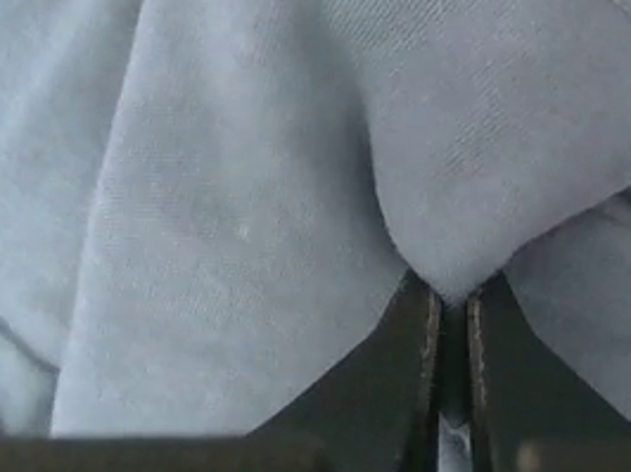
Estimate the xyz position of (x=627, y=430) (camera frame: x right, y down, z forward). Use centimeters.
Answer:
(2.7, 1.7, 8.1)

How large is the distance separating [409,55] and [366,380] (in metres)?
0.045

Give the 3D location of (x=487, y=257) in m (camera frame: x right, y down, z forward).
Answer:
(0.023, 0.003, 0.125)

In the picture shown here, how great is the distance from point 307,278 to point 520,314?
34mm

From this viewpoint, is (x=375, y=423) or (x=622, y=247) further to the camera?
(x=622, y=247)

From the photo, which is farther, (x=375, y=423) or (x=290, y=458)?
(x=375, y=423)

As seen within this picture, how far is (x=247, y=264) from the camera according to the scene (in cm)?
13.7

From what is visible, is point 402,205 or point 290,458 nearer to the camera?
point 290,458

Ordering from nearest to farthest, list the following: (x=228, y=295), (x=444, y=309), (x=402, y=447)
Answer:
(x=402, y=447) → (x=444, y=309) → (x=228, y=295)

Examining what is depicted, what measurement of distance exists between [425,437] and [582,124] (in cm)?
5.5

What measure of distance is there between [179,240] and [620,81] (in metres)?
0.066

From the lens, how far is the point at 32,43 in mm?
137

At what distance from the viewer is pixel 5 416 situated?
17.0cm

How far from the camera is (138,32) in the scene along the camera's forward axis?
5.07 inches

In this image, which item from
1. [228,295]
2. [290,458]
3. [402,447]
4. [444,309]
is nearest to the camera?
[290,458]

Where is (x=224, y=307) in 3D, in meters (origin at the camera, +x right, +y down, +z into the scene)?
(-0.013, 0.010, 0.141)

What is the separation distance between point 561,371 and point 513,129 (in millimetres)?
36

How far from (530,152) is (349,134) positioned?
2.5 centimetres

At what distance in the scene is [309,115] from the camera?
12.5 cm

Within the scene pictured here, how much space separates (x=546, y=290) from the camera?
0.132 m

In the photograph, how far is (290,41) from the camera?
12.0 cm

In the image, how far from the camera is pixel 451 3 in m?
0.114

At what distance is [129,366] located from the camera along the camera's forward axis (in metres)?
0.149
